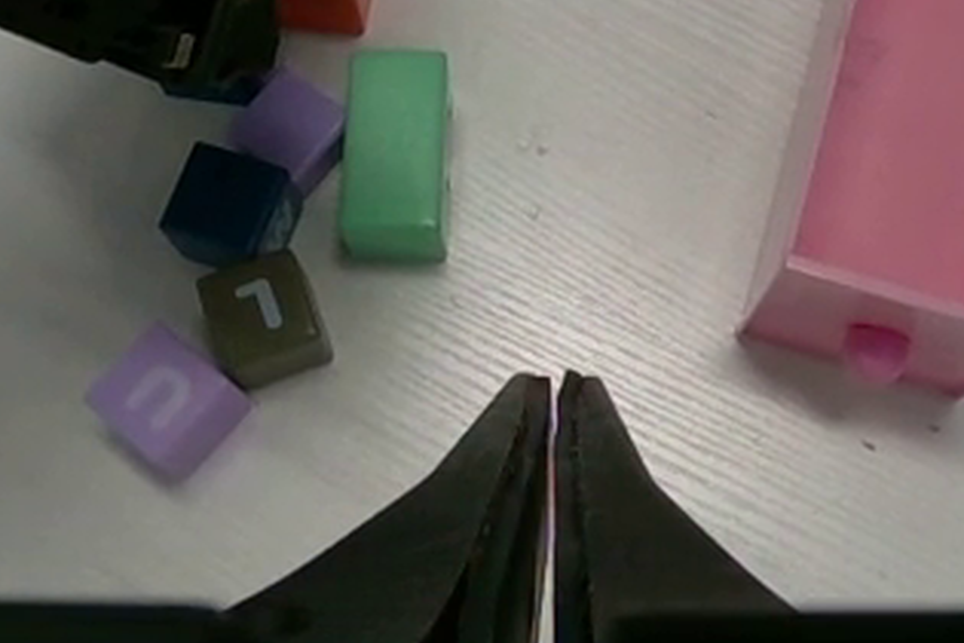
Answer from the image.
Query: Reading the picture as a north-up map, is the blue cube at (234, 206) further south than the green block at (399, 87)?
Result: yes
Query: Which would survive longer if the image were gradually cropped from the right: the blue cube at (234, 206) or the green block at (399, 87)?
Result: the blue cube
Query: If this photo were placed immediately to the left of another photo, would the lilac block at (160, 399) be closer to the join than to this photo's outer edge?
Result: no
